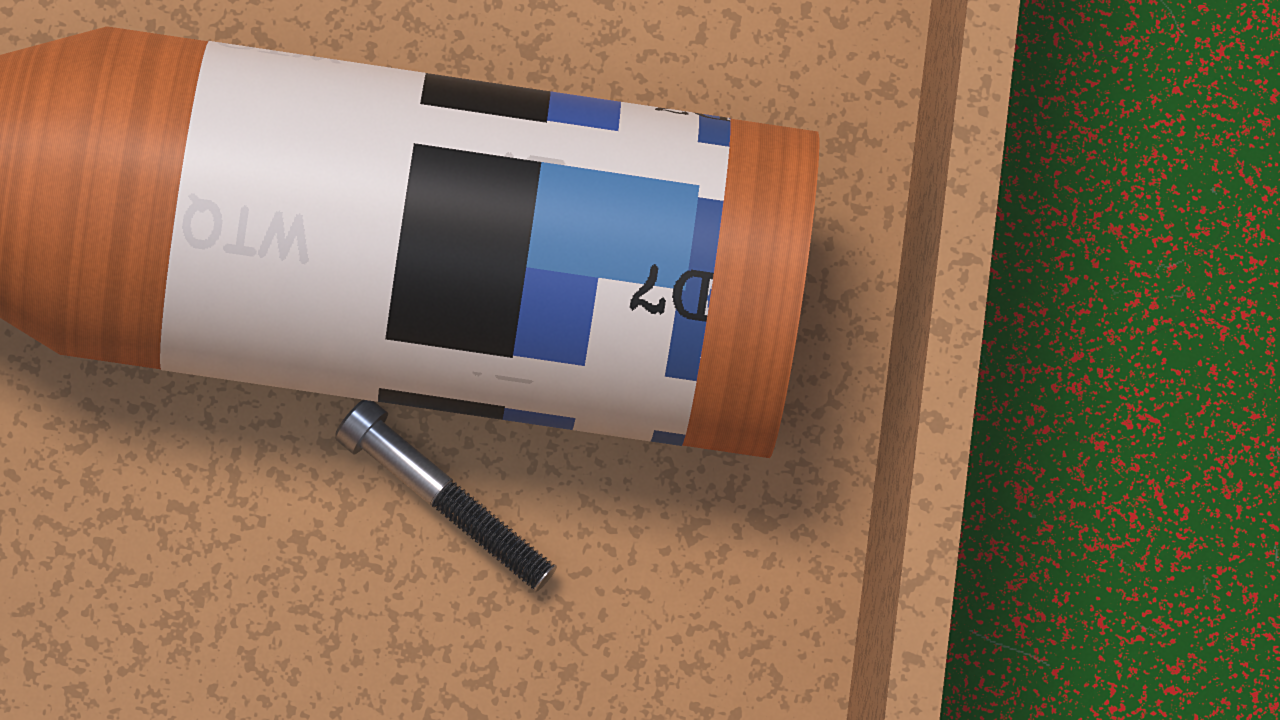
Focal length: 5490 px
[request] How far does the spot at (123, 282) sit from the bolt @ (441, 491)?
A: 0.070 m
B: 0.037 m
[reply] A
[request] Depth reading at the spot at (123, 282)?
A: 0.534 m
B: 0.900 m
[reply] B
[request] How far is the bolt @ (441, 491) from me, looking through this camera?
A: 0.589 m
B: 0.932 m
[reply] B
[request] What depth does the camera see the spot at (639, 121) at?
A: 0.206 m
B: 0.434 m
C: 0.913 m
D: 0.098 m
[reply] C
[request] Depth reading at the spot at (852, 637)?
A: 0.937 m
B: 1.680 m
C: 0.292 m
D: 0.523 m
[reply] A
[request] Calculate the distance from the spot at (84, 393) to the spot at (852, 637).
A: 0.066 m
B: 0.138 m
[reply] B
